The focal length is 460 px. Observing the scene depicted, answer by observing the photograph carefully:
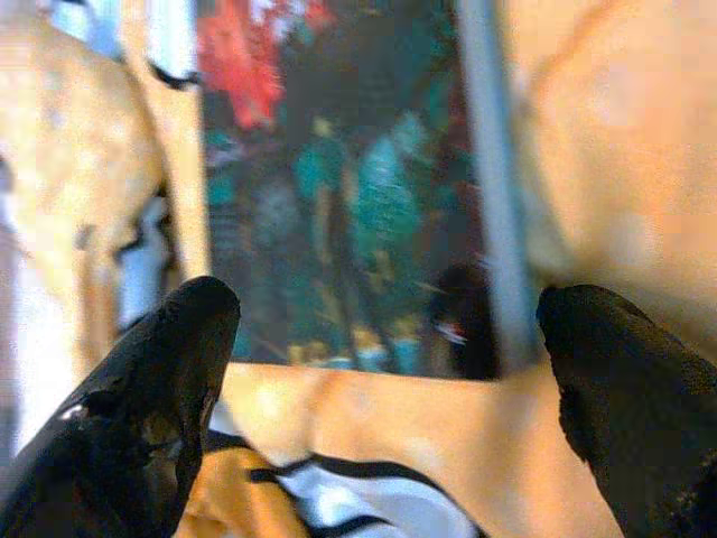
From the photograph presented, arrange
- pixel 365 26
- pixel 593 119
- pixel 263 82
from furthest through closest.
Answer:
pixel 263 82
pixel 365 26
pixel 593 119

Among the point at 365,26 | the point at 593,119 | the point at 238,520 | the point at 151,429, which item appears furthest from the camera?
the point at 238,520

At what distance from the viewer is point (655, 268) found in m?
0.083

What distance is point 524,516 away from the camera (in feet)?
0.375

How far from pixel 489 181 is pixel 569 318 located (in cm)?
3.4

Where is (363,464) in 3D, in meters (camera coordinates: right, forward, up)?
(0.003, 0.149, -0.064)

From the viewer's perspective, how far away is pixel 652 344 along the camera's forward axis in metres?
0.070

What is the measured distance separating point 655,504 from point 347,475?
0.111 m

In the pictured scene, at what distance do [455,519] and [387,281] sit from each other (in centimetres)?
7.3

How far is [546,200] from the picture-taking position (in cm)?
9.5

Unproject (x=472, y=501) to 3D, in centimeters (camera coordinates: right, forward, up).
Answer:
(3.2, 12.2, -6.3)

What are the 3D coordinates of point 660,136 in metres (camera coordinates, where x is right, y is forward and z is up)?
(0.053, 0.077, 0.023)

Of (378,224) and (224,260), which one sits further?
(224,260)

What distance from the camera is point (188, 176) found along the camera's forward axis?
208 millimetres

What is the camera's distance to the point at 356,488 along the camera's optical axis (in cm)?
15.6

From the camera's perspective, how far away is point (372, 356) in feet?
0.430

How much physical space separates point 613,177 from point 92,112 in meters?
0.291

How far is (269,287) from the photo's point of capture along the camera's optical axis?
0.168 m

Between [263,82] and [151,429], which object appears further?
[263,82]

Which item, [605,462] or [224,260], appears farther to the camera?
[224,260]

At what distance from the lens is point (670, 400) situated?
62 mm

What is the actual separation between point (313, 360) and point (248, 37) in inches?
4.80

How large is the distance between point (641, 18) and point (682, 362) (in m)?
0.057
